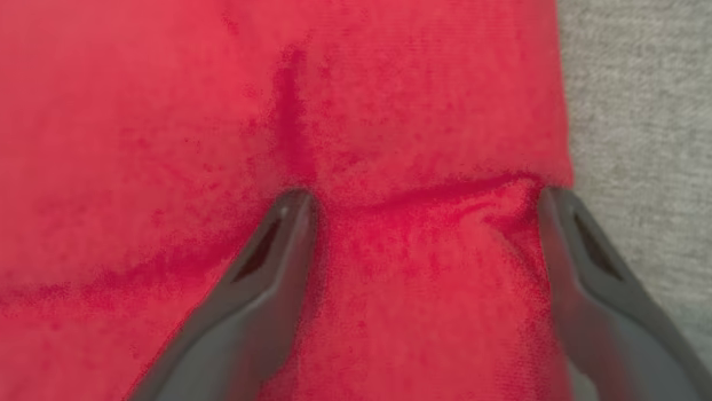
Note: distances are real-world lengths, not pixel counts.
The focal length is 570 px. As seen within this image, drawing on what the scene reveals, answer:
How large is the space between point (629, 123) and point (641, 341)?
0.143 feet

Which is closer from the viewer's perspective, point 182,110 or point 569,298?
point 569,298

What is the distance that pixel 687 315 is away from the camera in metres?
0.09

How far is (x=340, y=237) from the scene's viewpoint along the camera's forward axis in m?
0.11

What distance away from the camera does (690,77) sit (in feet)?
0.31

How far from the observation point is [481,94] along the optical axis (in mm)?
101

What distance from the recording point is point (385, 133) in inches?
4.15

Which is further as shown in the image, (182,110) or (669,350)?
(182,110)

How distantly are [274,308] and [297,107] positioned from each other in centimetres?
4.2

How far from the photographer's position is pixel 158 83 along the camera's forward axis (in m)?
0.11

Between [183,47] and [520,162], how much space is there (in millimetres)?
71

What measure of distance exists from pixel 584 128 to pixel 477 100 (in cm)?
2.0

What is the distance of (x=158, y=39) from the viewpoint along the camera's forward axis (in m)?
0.12

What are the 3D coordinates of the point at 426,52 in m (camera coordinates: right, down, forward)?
(0.013, -0.027, 0.102)

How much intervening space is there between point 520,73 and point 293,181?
1.91 inches

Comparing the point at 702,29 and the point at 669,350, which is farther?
the point at 702,29

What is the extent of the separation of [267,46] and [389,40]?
24 millimetres

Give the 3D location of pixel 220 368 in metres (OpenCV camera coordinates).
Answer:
(-0.017, 0.021, 0.075)

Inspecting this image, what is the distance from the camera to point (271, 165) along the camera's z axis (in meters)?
0.11

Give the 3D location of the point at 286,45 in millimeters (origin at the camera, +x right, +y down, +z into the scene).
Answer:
(-13, -30, 108)

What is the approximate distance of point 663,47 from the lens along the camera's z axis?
0.317 ft
